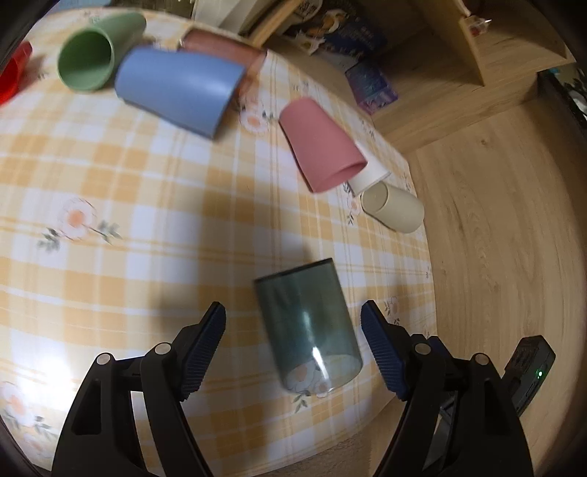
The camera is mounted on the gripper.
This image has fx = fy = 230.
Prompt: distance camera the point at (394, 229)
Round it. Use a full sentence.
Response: The estimated depth of the point at (394, 229) from the camera is 36 cm.

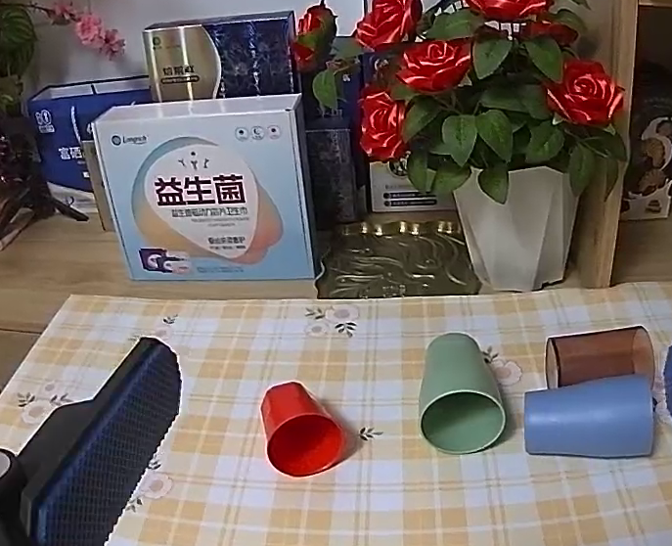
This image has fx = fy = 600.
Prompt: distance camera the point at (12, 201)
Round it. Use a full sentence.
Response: The estimated depth of the point at (12, 201) from the camera is 98 cm.

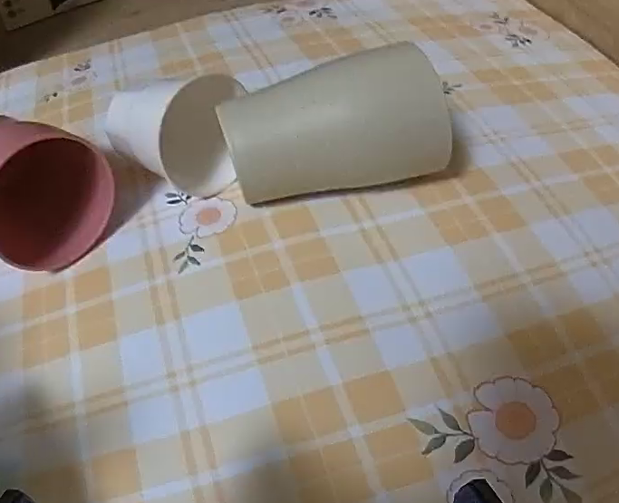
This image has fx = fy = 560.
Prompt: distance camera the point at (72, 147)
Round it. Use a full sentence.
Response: The estimated depth of the point at (72, 147) from the camera is 27 cm.

